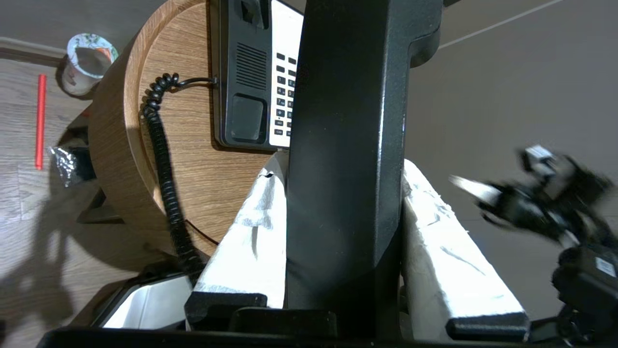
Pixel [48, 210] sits 71.5 centimetres from the camera.
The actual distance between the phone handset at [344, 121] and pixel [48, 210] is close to 87.5 centimetres.
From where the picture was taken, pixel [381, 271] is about 9.8 centimetres away.
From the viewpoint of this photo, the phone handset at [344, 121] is 10.5 centimetres away.
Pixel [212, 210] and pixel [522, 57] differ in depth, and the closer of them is pixel [212, 210].
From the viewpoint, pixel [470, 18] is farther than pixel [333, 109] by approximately 65.0 centimetres.
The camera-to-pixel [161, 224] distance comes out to 34.4 centimetres.
